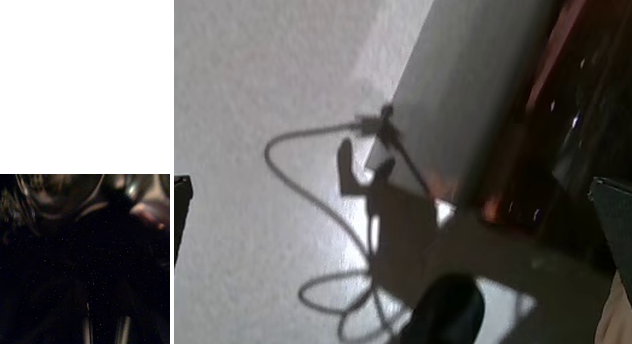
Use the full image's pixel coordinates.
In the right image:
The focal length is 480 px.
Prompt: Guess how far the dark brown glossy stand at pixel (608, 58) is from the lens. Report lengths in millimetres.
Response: 174 millimetres

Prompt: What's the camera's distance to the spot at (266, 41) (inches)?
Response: 20.6 inches

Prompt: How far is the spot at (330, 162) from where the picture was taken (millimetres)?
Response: 527 millimetres

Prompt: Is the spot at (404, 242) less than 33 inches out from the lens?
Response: yes

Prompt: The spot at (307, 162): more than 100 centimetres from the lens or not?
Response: no

